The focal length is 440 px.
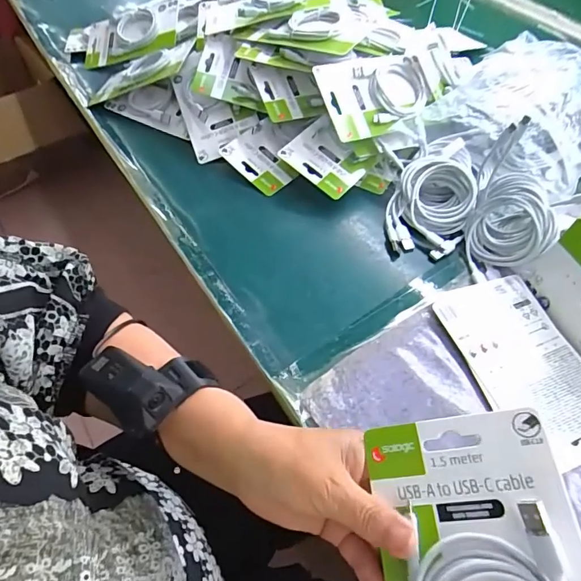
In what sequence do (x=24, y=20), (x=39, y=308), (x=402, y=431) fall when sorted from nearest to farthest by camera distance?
1. (x=402, y=431)
2. (x=39, y=308)
3. (x=24, y=20)

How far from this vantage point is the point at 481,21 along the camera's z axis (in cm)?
90.2

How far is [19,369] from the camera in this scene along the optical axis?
27.9cm

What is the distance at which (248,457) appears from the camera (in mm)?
269

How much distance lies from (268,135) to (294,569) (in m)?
0.567

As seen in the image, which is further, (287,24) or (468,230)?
(287,24)

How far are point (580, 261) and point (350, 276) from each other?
0.223 meters

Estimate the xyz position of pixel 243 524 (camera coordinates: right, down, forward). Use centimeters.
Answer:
(-6.0, 29.7, 55.5)

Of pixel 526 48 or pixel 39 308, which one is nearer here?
pixel 39 308

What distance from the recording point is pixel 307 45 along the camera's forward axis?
560 millimetres

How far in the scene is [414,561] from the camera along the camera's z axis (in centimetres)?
22.6

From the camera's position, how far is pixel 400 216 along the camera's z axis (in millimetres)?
527

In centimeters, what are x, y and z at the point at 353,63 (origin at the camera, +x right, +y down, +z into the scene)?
(7.6, -27.8, 53.3)

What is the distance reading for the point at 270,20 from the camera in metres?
0.585

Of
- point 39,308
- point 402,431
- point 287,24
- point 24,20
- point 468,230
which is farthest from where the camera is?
point 24,20

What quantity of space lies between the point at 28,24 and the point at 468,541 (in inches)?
42.17

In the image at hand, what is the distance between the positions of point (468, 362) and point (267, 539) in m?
0.346

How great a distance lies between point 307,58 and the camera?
564 mm

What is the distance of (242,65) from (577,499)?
611 millimetres

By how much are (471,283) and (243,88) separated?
1.295 feet

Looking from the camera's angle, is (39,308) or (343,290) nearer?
(39,308)

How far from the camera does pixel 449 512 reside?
0.240m

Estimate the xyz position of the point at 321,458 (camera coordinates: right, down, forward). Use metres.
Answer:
(0.018, 0.100, 0.260)
